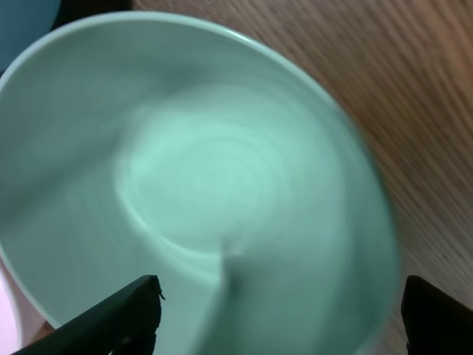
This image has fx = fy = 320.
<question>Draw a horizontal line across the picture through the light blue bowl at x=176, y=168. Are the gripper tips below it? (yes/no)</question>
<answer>Yes.</answer>
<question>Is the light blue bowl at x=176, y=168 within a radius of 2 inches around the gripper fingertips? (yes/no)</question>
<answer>No.</answer>
